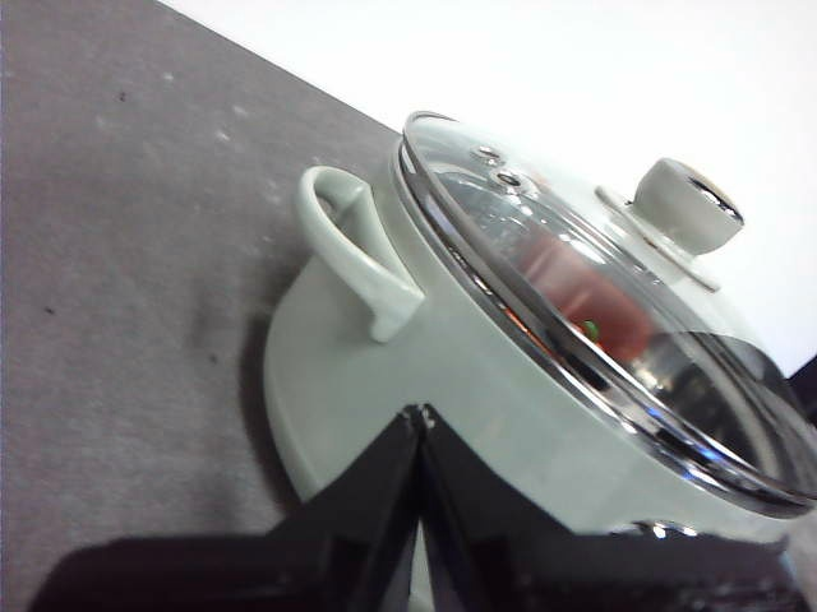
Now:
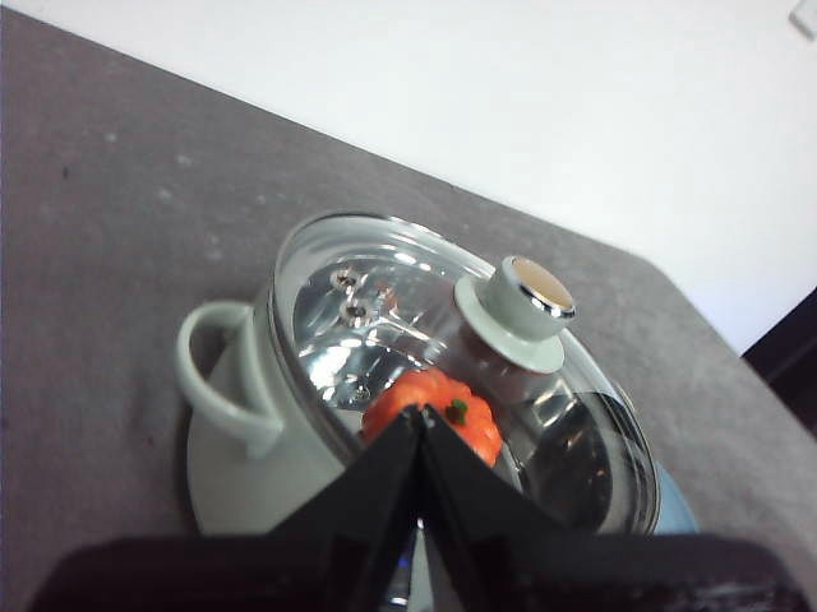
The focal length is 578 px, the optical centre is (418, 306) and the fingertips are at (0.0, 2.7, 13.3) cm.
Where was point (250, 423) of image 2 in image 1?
[386, 282]
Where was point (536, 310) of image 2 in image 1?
[708, 204]
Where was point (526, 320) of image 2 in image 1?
[693, 217]
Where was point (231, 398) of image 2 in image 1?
[366, 253]
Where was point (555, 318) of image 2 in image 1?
[730, 216]
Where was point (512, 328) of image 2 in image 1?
[670, 229]
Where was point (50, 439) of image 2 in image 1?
[100, 336]
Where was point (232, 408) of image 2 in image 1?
[368, 261]
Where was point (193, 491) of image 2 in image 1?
[274, 401]
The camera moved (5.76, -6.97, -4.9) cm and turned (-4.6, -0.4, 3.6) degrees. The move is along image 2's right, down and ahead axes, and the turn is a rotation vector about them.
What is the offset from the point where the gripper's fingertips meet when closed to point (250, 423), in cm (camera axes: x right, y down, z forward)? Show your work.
Match in image 1: (386, 282)
Lens distortion: small
Without the rotation = (386, 282) rotated by (4.6, 0.4, -3.6) degrees = (387, 237)
Parallax in y = 237 - 423 = -186 px
Pixels from centre = 237 - 306 = -69 px
Depth = (focal length · move down - pixels from centre · move ahead) / parallax = (578 · (-6.97) - (-69) · (-4.9)) / (-186) = (-4028.66 - 338.1) / (-186) = -4366.76 / (-186) = 23.5 cm
Right of the camera = (x - centre x) · depth / focal length = (250 - 418) · 23.5 / 578 = -6.8 cm
Down from the camera = (y - centre y) · depth / focal length = (423 - 306) · 23.5 / 578 = 4.8 cm
From the fingertips = (right, down, depth) - fingertips = (-6.8, 4.8, 23.5) - (0.0, 2.7, 13.3) = (-6.8, 2.1, 10.2) cm
Would the fingertips close on that exact spot? no
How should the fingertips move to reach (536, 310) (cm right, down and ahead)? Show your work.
Match in image 1: (708, 204)
Lens distortion: small
Without the rotation = (708, 204) rotated by (4.6, 0.4, -3.6) degrees = (710, 136)
Parallax in x = 710 - 536 = 174 px
Pixels from centre = 710 - 418 = 292 px
Depth = (focal length · move right - pixels from centre · move ahead) / parallax = (578 · 5.76 - 292 · (-4.9)) / 174 = (3329.28 - (-1430.8)) / 174 = 4760.08 / 174 = 27.4 cm
Right of the camera = (x - centre x) · depth / focal length = (536 - 418) · 27.4 / 578 = 5.6 cm
Down from the camera = (y - centre y) · depth / focal length = (310 - 306) · 27.4 / 578 = 0.2 cm
From the fingertips = (right, down, depth) - fingertips = (5.6, 0.2, 27.4) - (0.0, 2.7, 13.3) = (5.6, -2.5, 14.1) cm
Would the fingertips close on that exact spot? no
